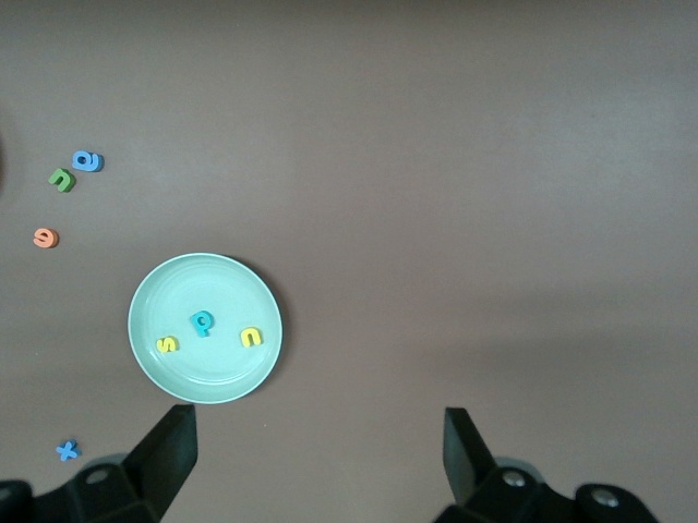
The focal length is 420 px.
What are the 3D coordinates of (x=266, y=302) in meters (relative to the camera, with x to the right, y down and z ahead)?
(-0.110, 0.051, 0.545)

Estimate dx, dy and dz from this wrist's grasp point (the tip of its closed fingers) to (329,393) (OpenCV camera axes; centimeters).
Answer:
(-1.9, 11.7, 40.7)

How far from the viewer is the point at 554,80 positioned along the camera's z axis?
51.7 centimetres

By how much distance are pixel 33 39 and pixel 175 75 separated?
0.600ft

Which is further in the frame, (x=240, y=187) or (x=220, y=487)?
(x=220, y=487)

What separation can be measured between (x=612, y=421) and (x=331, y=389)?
0.383 metres

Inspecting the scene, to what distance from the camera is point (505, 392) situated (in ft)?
1.852

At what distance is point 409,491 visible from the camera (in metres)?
0.584

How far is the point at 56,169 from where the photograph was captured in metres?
0.539

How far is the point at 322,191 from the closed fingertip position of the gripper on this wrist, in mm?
406

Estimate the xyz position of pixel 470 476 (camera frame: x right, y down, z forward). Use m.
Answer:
(0.033, 0.059, 0.115)

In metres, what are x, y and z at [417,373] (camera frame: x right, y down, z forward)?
(0.087, 0.147, 0.564)

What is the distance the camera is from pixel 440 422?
1.874 ft

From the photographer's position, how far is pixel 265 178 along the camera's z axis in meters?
0.539

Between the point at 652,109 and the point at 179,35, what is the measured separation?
23.46 inches

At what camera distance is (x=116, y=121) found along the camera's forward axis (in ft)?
1.753

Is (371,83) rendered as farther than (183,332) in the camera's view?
No

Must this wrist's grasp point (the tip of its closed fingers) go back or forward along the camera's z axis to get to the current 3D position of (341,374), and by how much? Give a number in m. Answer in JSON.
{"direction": "forward", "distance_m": 0.403}

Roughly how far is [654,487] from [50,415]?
2.762ft

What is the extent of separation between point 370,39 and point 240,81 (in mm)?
169

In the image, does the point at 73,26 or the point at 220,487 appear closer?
the point at 73,26

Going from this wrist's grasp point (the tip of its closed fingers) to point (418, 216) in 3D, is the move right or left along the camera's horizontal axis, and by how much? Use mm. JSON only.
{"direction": "right", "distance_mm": 96}

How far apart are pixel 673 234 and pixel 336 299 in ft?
1.447

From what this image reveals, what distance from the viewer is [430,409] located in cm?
57.0

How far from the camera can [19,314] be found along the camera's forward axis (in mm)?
567
